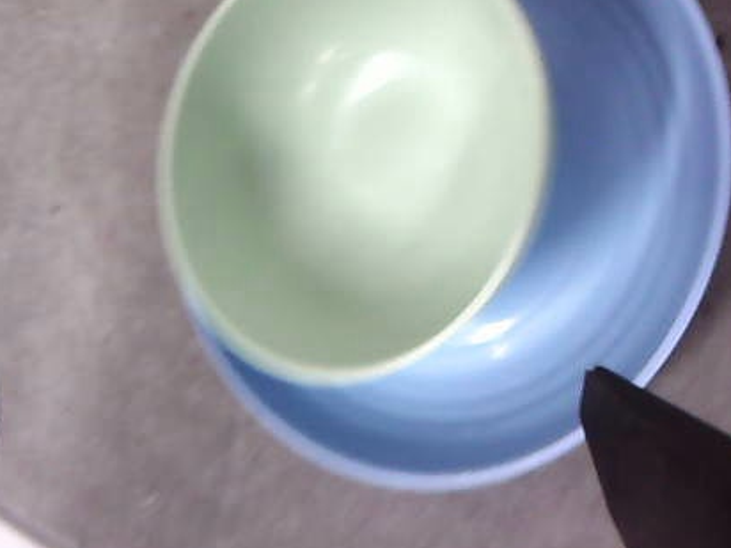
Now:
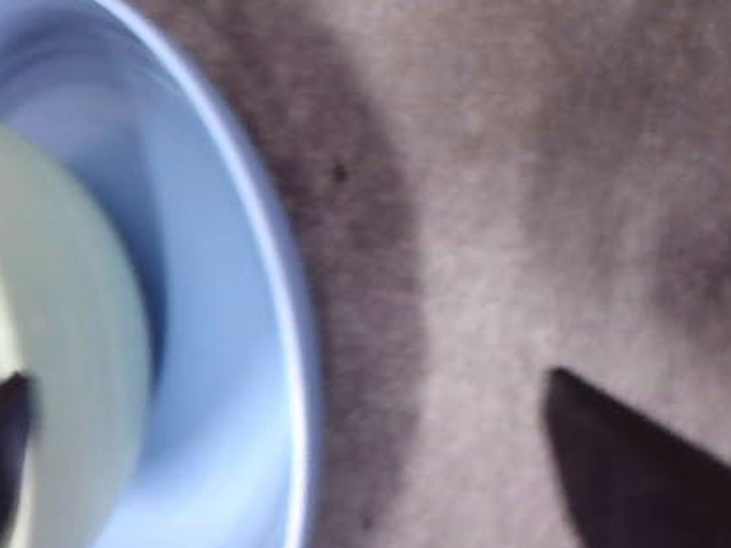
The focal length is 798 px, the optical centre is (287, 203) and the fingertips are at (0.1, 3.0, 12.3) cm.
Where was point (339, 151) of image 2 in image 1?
[721, 24]
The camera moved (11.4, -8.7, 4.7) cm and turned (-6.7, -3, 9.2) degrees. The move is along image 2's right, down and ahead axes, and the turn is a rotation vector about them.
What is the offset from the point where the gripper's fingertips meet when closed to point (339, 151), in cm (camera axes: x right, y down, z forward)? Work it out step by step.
Same point in image 1: (721, 24)
Lens distortion: small
With the camera's turn undone = (721, 24) rotated by (6.7, 3, -9.2) degrees = (751, -161)
Parallax in x = 751 - 339 = 412 px
Pixels from centre = 751 - 287 = 464 px
Depth = (focal length × move right - pixels from centre × move ahead) / parallax = (798 × 11.4 - 464 × 4.7) / 412 = (9097.2 - 2180.8) / 412 = 6916.4 / 412 = 16.8 cm
Right of the camera = (x - centre x) × depth / focal length = (339 - 287) × 16.8 / 798 = 1.1 cm
Down from the camera = (y - centre y) × depth / focal length = (151 - 203) × 16.8 / 798 = -1.1 cm
Offset = (right, down, depth) - fingertips = (1.1, -1.1, 16.8) - (0.1, 3.0, 12.3) = (1.0, -4.1, 4.5) cm
Between the fingers? no
